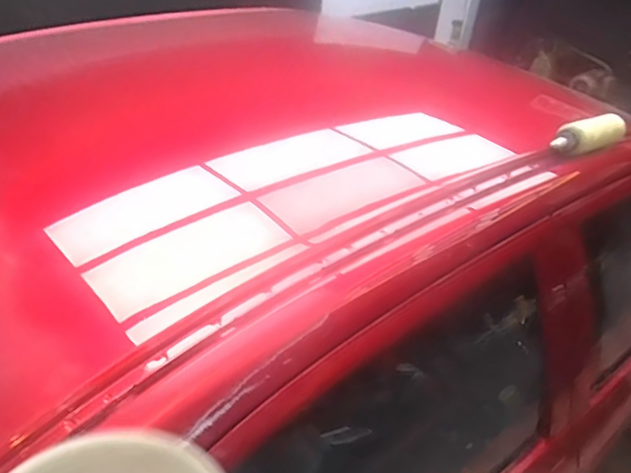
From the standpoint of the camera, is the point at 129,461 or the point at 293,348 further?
the point at 293,348

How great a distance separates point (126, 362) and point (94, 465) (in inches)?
4.39

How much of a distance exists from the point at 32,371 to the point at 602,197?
971 millimetres

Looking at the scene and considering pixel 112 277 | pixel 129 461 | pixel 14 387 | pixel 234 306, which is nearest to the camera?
pixel 129 461

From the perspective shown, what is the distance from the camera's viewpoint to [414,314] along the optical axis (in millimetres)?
710

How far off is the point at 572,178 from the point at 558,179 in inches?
1.20

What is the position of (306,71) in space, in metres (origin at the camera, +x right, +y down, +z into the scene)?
(-0.032, -0.568, 1.840)

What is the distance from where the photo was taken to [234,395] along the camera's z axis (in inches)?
19.76

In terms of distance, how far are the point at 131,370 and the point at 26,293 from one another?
0.477 feet

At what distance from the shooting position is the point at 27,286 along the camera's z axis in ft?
1.782

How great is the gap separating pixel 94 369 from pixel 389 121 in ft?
3.941

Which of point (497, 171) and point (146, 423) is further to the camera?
point (497, 171)

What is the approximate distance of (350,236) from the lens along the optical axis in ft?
2.214

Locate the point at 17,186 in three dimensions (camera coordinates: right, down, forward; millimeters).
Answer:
(-389, -65, 681)

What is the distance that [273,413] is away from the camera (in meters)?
0.663

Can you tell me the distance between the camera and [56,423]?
0.458 metres

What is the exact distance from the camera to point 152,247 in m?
0.856

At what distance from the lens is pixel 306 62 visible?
5.974 feet

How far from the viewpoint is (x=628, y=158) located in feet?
3.533

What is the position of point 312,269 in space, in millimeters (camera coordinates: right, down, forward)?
(-3, 40, 616)

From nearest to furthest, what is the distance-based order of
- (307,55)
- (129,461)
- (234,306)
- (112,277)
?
(129,461), (234,306), (112,277), (307,55)

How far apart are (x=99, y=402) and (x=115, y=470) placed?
0.259 feet

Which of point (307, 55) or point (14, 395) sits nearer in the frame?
point (14, 395)
